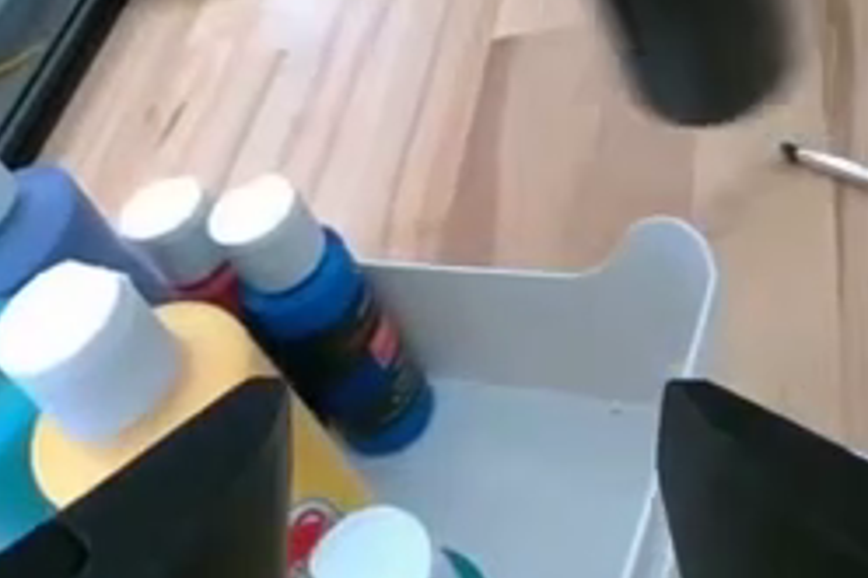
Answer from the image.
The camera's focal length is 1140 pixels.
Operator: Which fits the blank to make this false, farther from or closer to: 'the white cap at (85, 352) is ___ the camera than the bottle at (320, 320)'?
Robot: farther from
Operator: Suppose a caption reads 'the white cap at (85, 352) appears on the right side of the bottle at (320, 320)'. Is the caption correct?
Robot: no
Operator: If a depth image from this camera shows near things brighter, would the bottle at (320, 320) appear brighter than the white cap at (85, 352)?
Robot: no
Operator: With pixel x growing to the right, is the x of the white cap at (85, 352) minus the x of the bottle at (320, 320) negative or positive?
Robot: negative
